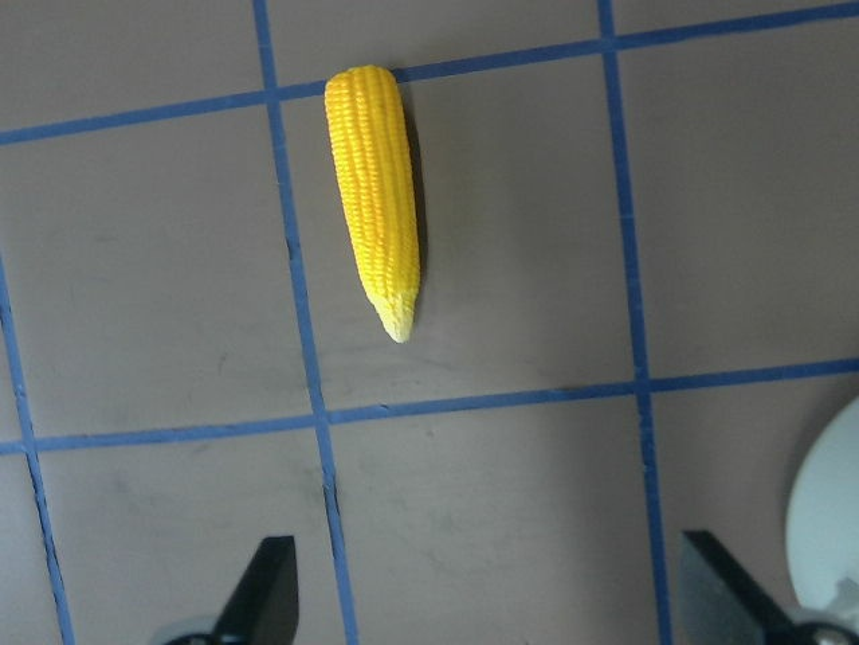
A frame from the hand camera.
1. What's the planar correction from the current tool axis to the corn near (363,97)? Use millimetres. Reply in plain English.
Shift 58 millimetres left and 177 millimetres up.
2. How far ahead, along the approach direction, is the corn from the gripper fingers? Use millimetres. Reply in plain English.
258 millimetres forward.
